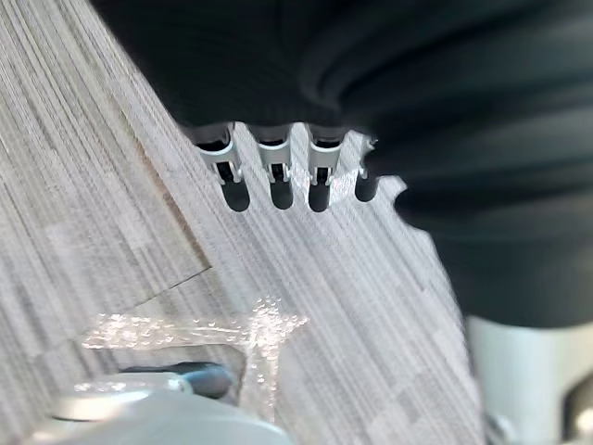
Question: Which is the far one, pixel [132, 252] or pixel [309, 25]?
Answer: pixel [132, 252]

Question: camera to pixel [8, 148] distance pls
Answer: approximately 19.3 inches

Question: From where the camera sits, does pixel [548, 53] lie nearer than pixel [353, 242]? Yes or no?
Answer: yes

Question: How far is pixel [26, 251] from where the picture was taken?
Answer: approximately 18.2 inches

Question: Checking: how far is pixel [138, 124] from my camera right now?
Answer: approximately 21.7 inches

